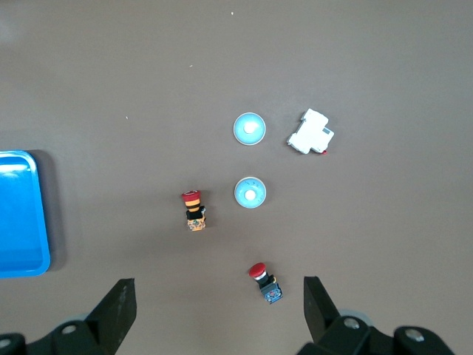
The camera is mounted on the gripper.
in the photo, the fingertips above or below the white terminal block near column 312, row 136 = below
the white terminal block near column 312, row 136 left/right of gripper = right
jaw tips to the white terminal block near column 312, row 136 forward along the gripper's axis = 15.3 inches
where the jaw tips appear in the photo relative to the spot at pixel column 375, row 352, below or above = above
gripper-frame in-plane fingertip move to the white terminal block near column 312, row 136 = right 6.1 inches, then up 3.7 inches
